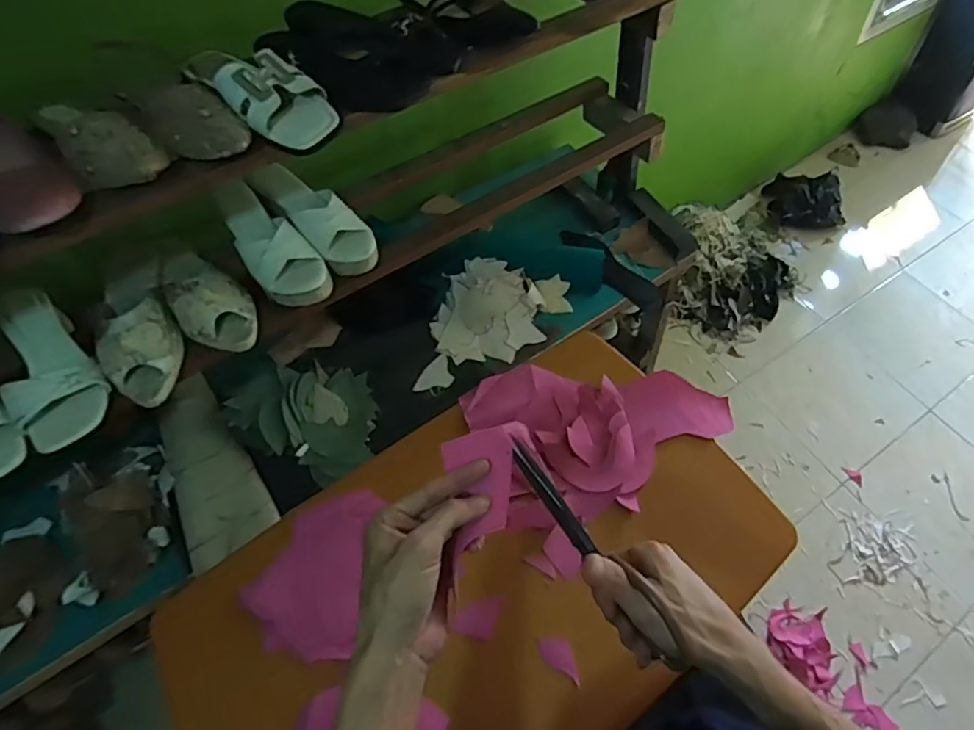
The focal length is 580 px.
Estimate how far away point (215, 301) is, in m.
0.750
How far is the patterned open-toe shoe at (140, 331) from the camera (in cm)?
74.8
